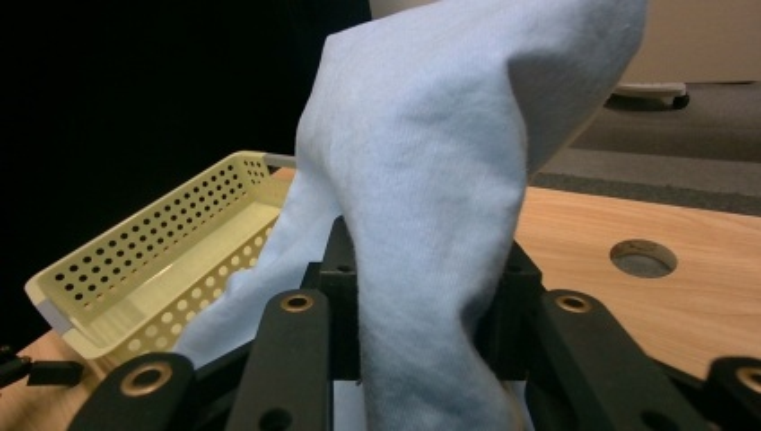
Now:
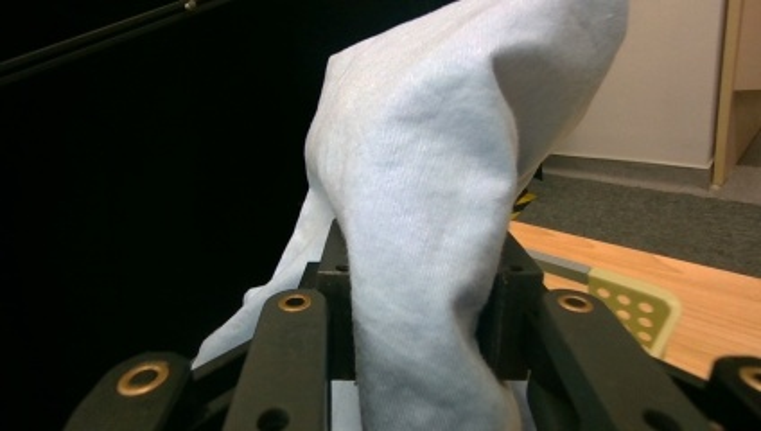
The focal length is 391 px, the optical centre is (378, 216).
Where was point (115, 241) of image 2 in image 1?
out of view
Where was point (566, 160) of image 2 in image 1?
hidden
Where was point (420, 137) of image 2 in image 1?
moved
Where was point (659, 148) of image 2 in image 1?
hidden
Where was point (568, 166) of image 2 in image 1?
hidden
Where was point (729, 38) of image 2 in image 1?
hidden
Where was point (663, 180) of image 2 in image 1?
hidden
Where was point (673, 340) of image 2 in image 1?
hidden
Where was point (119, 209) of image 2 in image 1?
out of view
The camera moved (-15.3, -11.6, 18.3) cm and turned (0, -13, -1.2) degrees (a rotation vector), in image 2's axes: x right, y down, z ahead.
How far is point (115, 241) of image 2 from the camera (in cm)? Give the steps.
In image 1: out of view, so can't triangulate
Estimated depth ≈ 100.7 cm
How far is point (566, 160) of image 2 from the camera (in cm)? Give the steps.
In image 1: hidden, so can't triangulate
Estimated depth ≈ 160.7 cm
